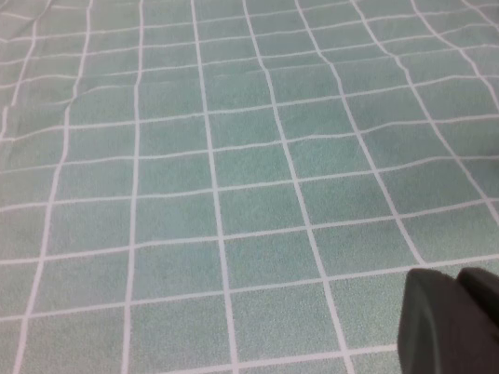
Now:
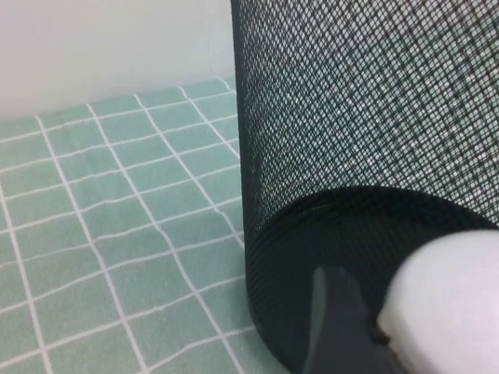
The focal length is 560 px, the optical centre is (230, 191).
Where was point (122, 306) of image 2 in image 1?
[419, 5]
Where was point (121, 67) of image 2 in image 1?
out of view
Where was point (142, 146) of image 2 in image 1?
out of view
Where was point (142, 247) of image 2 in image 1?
out of view
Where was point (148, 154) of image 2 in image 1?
out of view
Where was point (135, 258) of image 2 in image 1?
out of view
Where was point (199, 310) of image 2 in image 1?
[479, 11]
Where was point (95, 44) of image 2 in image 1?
out of view
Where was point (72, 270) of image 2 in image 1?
out of view
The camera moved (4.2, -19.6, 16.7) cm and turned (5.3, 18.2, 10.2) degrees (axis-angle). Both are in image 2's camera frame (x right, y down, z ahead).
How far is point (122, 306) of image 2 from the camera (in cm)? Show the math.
Match in image 1: (419, 5)
Lens distortion: small
Corrected for the turn = (419, 5) rotated by (-5.3, -18.2, -10.2) degrees = (204, 55)
Parallax in y = 55 - 306 = -251 px
Pixels from centre = 55 - 191 = -136 px
Depth = (focal length * move down - pixels from centre * move ahead) / parallax = (560 * (-19.6) - (-136) * 16.7) / (-251) = (-10976 - (-2271.2)) / (-251) = -8704.8 / (-251) = 34.7 cm
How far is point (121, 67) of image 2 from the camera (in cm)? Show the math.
Match in image 1: out of view, so can't triangulate
Estimated depth: about 57.0 cm
